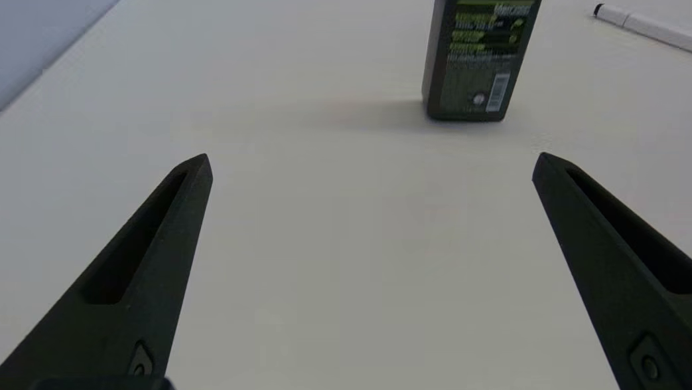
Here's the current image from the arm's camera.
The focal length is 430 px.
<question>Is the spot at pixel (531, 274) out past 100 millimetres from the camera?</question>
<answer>yep</answer>
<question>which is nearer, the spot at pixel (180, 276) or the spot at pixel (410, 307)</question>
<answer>The spot at pixel (180, 276) is nearer the lens.</answer>
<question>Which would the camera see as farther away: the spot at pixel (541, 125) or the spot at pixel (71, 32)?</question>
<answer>The spot at pixel (71, 32) is further away.</answer>
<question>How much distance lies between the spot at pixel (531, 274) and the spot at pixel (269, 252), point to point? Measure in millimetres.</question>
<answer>That's roughly 147 millimetres.</answer>
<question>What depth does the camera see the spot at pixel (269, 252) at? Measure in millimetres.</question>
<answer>Depth: 246 millimetres.</answer>
